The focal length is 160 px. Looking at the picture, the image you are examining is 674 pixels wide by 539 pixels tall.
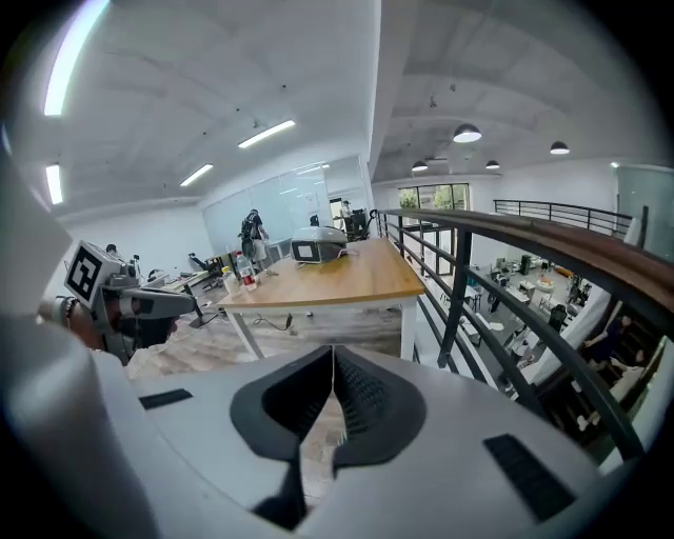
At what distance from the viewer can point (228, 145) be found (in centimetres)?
311.6

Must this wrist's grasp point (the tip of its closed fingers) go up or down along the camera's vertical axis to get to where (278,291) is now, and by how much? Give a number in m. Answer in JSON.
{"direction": "down", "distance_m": 0.061}

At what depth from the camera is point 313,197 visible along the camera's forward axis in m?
3.739

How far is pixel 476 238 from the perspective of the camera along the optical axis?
511.5 centimetres

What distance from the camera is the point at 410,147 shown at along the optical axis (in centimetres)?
444.5

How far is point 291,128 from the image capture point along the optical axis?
3048 millimetres

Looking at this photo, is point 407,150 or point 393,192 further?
point 393,192

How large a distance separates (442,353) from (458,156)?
6478 millimetres

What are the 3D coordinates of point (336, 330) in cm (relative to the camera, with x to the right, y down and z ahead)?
(0.5, 61.8, 152.9)

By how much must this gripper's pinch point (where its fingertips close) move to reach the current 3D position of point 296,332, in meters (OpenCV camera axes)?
(-0.413, 0.628, 1.495)

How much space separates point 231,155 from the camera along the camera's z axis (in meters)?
3.412

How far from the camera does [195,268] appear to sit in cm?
423.1

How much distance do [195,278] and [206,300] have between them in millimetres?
1335

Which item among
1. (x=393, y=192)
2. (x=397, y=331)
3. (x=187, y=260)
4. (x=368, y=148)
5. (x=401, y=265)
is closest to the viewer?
(x=401, y=265)

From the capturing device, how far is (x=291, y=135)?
315.2 cm

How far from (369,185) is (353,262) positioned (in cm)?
320.6

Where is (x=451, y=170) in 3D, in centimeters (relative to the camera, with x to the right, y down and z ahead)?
(407.2, -347.3, 438.2)

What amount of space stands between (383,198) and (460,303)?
6264 millimetres

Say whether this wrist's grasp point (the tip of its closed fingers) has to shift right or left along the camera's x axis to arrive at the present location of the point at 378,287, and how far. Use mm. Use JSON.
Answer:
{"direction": "right", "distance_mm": 172}

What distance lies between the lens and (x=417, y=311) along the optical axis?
1401 millimetres

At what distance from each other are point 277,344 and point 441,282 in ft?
4.977

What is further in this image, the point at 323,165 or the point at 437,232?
the point at 437,232

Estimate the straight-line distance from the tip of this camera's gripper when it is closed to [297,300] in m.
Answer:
0.557

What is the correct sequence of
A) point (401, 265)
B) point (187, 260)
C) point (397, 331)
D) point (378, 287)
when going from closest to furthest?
1. point (378, 287)
2. point (401, 265)
3. point (397, 331)
4. point (187, 260)

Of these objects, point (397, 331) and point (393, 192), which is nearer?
point (397, 331)

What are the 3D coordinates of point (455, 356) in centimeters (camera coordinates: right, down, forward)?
(69.2, 51.2, 72.7)

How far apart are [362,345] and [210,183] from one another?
602.6cm
